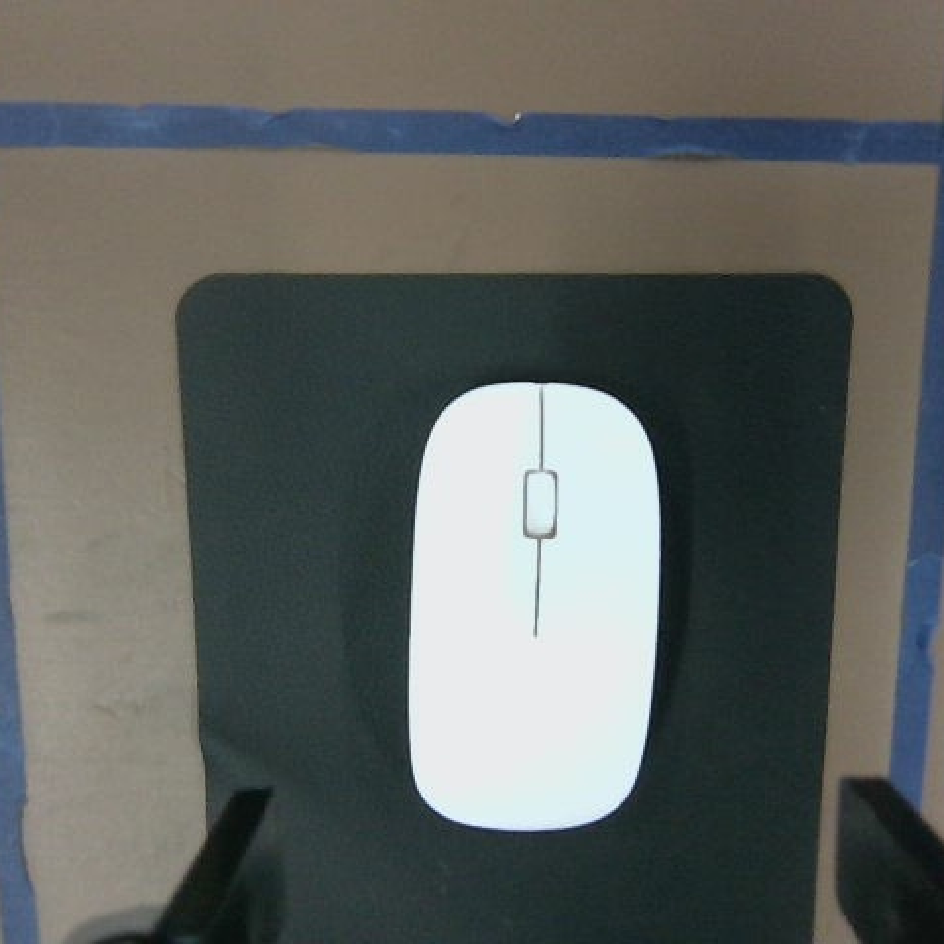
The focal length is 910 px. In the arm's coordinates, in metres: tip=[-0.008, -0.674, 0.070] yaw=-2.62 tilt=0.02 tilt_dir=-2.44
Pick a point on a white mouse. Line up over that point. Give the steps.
White mouse: pixel (535, 600)
Spot straight below the gripper: (532, 694)
Gap right in the picture ≈ 0.001 m
Gap up in the picture ≈ 0.024 m
Picture right, in the arm's axes = (cos(yaw), sin(yaw)) = (cos(-2.62), sin(-2.62)) = (-0.867, -0.498)
Picture up, in the arm's axes = (-sin(yaw), cos(yaw)) = (0.498, -0.867)
Move = gap right × picture right + gap up × picture up = 0.001 × (-0.867, -0.498) + 0.024 × (0.498, -0.867) = (0.011, -0.021) m
New position = tip + move = (-0.008, -0.674) + (0.011, -0.021) = (0.003, -0.695) m
Length of the move = √(0.011² + (-0.021)²) = 0.024 m
Lined up to begin with (within 0.02 m)? 0.024 ≥ 0.02, so no
